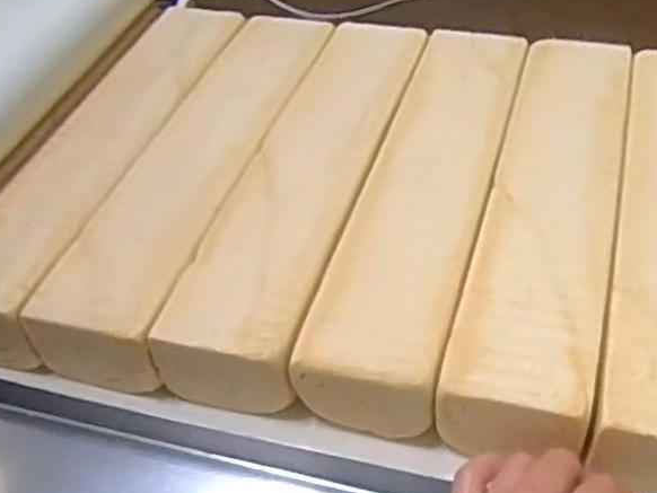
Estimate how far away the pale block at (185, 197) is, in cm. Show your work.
Opposite edges: (253, 17), (78, 381)
Physical size ≈ 28.5 cm
Apparent size = √((253 − 78)² + (381 − 17)²) = 404 px
Focal length ≈ 830 px
Depth = focal length × physical size ÷ apparent size = 830 × 28.5 ÷ 404 = 58.6 cm
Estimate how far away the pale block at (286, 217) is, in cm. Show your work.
Opposite edges: (346, 23), (207, 404)
Physical size ≈ 27.8 cm
Apparent size = √((346 − 207)² + (404 − 23)²) = 406 px
Depth = focal length × physical size ÷ apparent size = 830 × 27.8 ÷ 406 = 56.8 cm
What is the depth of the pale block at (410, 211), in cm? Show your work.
Opposite edges: (454, 31), (350, 429)
Physical size ≈ 27.3 cm
Apparent size = √((454 − 350)² + (429 − 31)²) = 411 px
Depth = focal length × physical size ÷ apparent size = 830 × 27.3 ÷ 411 = 55.1 cm
